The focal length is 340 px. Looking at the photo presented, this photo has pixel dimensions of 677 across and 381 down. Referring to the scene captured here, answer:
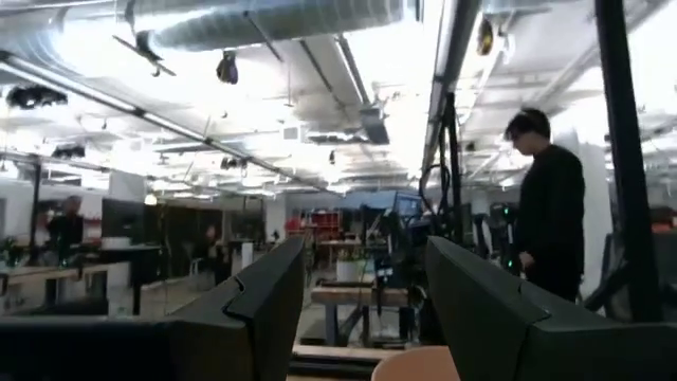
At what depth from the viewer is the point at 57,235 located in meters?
3.506

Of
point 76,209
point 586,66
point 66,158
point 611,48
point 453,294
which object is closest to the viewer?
point 453,294

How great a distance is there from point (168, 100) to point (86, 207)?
5.463 feet

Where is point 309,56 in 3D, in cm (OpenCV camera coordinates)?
(-30.1, -130.9, 327.2)

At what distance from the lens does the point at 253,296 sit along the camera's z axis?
0.218 ft

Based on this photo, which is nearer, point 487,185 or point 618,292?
point 618,292

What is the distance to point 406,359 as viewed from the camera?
34.3 centimetres

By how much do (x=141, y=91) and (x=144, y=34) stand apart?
1.629 metres

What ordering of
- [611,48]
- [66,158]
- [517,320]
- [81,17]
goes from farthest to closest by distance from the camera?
[66,158], [81,17], [611,48], [517,320]

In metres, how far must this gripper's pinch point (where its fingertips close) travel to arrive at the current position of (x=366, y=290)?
1.792

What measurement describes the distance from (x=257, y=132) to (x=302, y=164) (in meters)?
0.879

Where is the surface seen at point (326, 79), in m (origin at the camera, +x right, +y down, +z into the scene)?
(-0.155, -1.208, 3.646)

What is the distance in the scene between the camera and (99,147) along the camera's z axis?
15.426 ft

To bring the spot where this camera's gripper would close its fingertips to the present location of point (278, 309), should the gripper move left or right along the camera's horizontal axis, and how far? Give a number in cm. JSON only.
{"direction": "left", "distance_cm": 2.3}

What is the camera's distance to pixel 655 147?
381.0cm

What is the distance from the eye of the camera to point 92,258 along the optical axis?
3.660m

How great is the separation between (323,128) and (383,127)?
2.791 ft

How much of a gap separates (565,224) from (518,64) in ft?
7.775

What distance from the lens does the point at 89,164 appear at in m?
4.580

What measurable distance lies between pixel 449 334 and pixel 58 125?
5.494 meters

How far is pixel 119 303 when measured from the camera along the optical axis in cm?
398.5

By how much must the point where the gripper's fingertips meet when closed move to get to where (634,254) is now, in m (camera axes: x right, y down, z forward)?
(0.531, 0.094, 0.515)

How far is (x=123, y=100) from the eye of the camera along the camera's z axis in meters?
3.888

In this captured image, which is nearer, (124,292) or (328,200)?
(124,292)

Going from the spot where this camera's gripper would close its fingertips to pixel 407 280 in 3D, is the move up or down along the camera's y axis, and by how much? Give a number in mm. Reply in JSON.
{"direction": "down", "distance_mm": 127}

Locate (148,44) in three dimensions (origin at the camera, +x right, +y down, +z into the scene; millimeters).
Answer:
(-1386, -1070, 2447)

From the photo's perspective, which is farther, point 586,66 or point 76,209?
point 76,209
